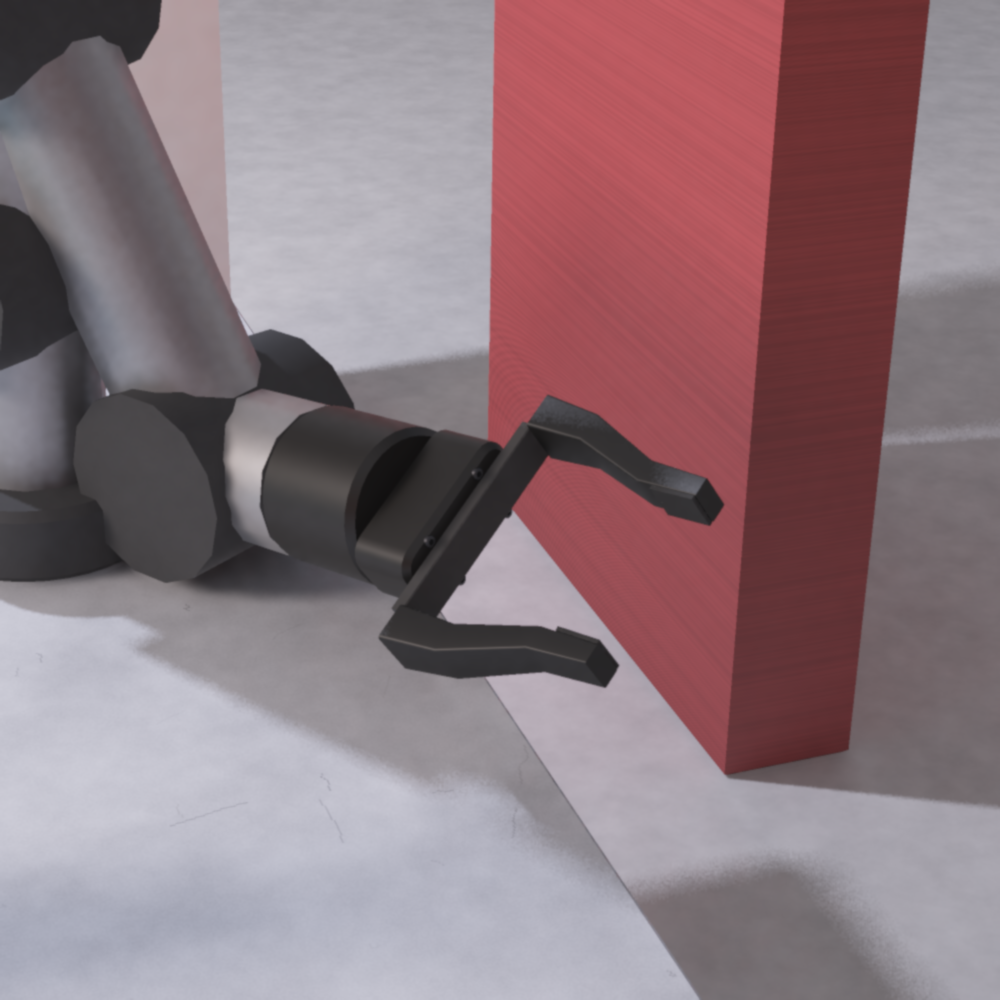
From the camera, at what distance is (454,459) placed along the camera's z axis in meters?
0.834

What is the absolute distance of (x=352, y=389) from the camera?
2.808 meters

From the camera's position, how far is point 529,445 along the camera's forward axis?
839 mm

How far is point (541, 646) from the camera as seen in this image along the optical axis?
2.493ft

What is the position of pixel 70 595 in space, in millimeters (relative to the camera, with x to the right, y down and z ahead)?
(-187, 42, 924)

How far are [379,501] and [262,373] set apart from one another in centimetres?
11.4

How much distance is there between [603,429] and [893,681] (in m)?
1.424

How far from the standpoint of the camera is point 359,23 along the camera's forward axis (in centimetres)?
452.4

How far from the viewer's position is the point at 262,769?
0.807 meters

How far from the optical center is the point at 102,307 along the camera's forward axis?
88.3cm

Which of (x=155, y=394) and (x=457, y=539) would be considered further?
(x=155, y=394)

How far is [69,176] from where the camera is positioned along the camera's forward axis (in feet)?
2.821

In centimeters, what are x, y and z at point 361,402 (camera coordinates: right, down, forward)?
(-18.1, -12.8, 277.1)

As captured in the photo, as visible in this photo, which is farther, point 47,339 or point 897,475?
point 897,475

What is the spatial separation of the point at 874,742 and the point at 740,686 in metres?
0.186

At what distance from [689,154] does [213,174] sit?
0.702m

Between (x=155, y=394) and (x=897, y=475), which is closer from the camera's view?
(x=155, y=394)

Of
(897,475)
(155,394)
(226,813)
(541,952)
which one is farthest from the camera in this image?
(897,475)

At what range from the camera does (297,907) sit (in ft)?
2.403

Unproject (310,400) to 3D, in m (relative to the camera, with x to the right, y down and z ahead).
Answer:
(-0.083, -0.044, 0.928)

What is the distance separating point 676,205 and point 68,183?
3.704 feet

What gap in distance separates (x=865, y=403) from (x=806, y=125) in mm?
274

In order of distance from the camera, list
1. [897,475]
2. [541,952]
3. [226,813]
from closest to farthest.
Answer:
1. [541,952]
2. [226,813]
3. [897,475]
